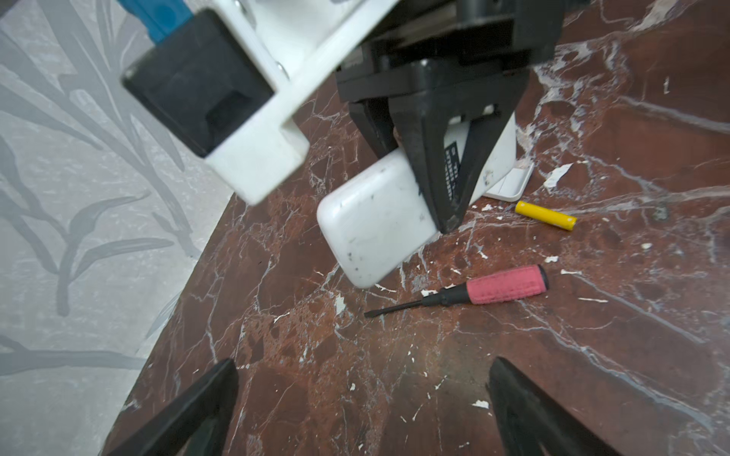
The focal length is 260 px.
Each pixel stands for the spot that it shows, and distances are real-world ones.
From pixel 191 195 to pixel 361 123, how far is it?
522 mm

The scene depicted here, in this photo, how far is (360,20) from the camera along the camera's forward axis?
80 millimetres

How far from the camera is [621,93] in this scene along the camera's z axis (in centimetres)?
22.9

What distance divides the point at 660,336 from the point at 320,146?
43.8 cm

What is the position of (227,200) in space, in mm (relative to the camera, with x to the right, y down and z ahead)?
(-307, -57, 578)

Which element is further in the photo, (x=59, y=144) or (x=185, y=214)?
(x=185, y=214)

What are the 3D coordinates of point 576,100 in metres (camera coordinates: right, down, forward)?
(0.206, -0.115, 0.248)

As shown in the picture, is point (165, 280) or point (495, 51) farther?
point (165, 280)

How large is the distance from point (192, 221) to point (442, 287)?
20.44 inches

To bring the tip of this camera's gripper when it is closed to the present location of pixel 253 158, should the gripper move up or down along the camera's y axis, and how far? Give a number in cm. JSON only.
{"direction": "up", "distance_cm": 7.1}

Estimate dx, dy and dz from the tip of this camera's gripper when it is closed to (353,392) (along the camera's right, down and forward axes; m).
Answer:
(-0.009, 0.096, 0.148)

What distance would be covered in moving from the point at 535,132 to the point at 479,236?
115mm

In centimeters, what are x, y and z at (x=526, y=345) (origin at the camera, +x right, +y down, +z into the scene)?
(12.1, 8.3, 19.1)

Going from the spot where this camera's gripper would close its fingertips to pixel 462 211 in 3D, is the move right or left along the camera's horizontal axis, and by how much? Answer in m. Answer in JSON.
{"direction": "right", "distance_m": 0.057}

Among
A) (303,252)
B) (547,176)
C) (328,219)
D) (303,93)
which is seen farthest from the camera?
(303,252)

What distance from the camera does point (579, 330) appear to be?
0.588ft

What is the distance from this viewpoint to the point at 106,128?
42.2 cm

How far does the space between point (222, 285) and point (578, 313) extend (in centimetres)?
46.0

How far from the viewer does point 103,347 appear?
0.438 metres

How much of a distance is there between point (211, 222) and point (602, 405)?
633 mm

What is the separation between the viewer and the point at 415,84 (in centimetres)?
9.4

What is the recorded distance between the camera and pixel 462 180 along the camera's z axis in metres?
0.142

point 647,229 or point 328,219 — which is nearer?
point 328,219

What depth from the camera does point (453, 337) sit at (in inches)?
8.61

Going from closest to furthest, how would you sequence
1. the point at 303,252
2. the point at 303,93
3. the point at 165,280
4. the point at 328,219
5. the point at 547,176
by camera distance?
the point at 303,93, the point at 328,219, the point at 547,176, the point at 303,252, the point at 165,280

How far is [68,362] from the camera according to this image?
408mm

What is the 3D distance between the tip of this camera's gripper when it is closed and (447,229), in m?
0.087
